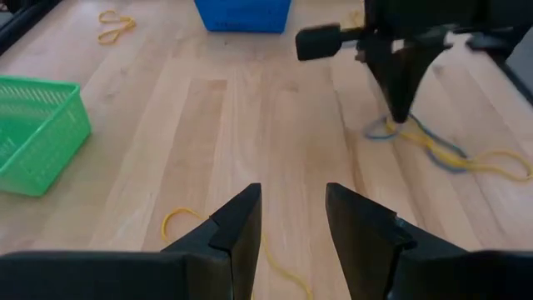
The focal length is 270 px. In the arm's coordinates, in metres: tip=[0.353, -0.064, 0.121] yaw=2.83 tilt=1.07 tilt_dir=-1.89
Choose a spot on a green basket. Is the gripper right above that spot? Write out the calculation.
Green basket: at (45, 125)
Where the gripper would land: (280, 287)
Offset right in the picture ≈ -0.205 m
Offset up in the picture ≈ 0.114 m
Picture right, in the arm's axes = (cos(yaw), sin(yaw)) = (cos(2.83), sin(2.83)) = (-0.952, 0.307)
Picture up, in the arm's axes = (-sin(yaw), cos(yaw)) = (-0.307, -0.952)
Move = offset right × picture right + offset up × picture up = -0.205 × (-0.952, 0.307) + 0.114 × (-0.307, -0.952) = (0.160, -0.171) m
New position = tip + move = (0.353, -0.064) + (0.160, -0.171) = (0.513, -0.235) m
Length of the move = √(0.160² + (-0.171)²) = 0.234 m
Lined up (within 0.02 m)? 0.234 ≥ 0.02, so no
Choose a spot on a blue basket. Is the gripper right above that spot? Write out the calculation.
Blue basket: at (252, 16)
Where the gripper would land: (280, 287)
Offset right in the picture ≈ -0.034 m
Offset up in the picture ≈ 0.365 m
Picture right, in the arm's axes = (cos(yaw), sin(yaw)) = (cos(2.83), sin(2.83)) = (-0.952, 0.307)
Picture up, in the arm's axes = (-sin(yaw), cos(yaw)) = (-0.307, -0.952)
Move = offset right × picture right + offset up × picture up = -0.034 × (-0.952, 0.307) + 0.365 × (-0.307, -0.952) = (-0.080, -0.358) m
New position = tip + move = (0.353, -0.064) + (-0.080, -0.358) = (0.273, -0.422) m
Length of the move = √((-0.080)² + (-0.358)²) = 0.367 m
Lined up (within 0.02 m)? 0.367 ≥ 0.02, so no
